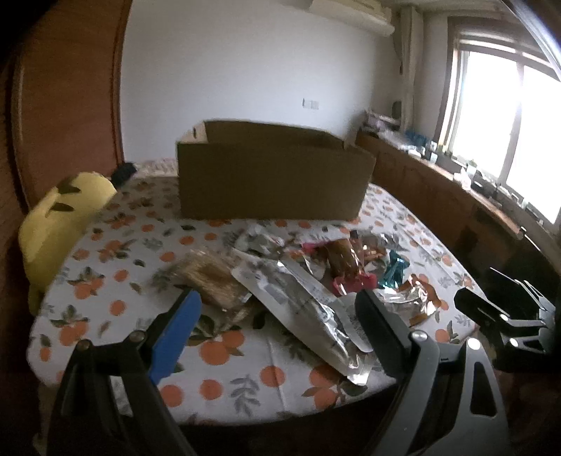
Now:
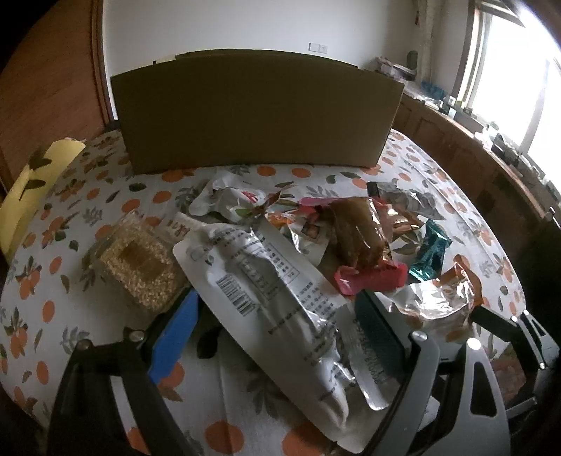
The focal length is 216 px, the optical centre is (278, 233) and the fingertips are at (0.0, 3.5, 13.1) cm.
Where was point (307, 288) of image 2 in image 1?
[314, 290]
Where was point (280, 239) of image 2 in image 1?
[296, 265]
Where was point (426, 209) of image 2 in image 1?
[391, 244]
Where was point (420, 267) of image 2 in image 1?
[385, 280]
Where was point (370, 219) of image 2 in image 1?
[350, 252]
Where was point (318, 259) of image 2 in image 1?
[320, 275]
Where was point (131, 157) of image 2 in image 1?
[183, 205]
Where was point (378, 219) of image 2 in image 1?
[355, 251]
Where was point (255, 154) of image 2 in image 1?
[273, 212]
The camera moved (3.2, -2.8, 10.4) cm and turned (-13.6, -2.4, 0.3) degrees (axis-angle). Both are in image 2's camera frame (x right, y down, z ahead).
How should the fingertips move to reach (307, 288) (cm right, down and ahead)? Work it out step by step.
In image 1: (314, 290)
Lens distortion: small
With the camera's turn undone = (314, 290) rotated by (13.6, 2.4, -0.3) degrees = (322, 237)
Shift in y = 237 - 288 = -51 px
Pixels from centre = 237 - 233 = 4 px
Depth = (focal length * move down - pixels from centre * move ahead) / shift = (216 * (-2.8) - 4 * 10.4) / (-51) = (-604.8 - 41.6) / (-51) = -646.4 / (-51) = 12.7 cm
Right of the camera ≈ 1.8 cm
Down from the camera ≈ 3.4 cm
From the fingertips = (right, down, depth) - fingertips = (1.8, 3.4, 12.7) - (0.0, 3.5, 13.1) = (1.8, -0.1, -0.4) cm
Between the fingers? yes
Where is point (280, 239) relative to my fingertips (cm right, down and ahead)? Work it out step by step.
In image 1: (296, 265)
Lens distortion: too large to triangulate
Depth ≈ 13.8 cm
Right of the camera = (x - centre x) * depth / focal length = (280 - 278) * 13.8 / 216 = 0.1 cm
Down from the camera = (y - centre y) * depth / focal length = (239 - 233) * 13.8 / 216 = 0.4 cm
From the fingertips = (right, down, depth) - fingertips = (0.1, 0.4, 13.8) - (0.0, 3.5, 13.1) = (0.1, -3.1, 0.7) cm
Between the fingers? no
